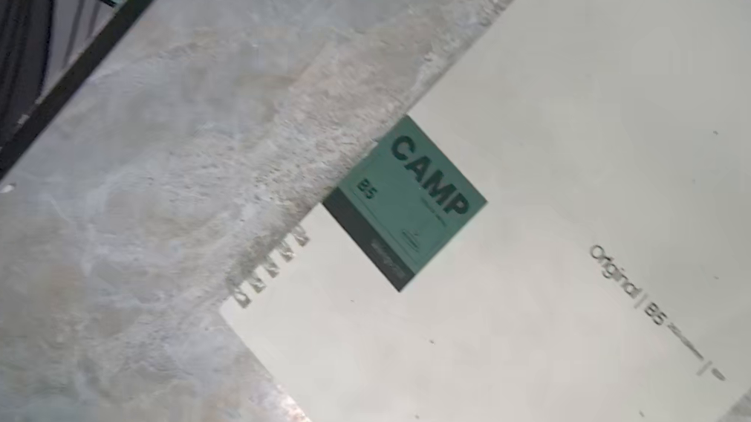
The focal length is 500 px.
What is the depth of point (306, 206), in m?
0.245
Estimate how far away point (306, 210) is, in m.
0.245
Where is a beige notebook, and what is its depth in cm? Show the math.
Pixel: (645, 183)
Opposite edges: (416, 104), (735, 401)
Size in the image = √((735 − 416)² + (401 − 104)²) = 436 px
True size ≈ 18.9 cm
Depth = focal length × true size / size in the image = 500 × 18.9 / 436 = 21.7 cm
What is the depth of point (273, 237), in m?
0.247
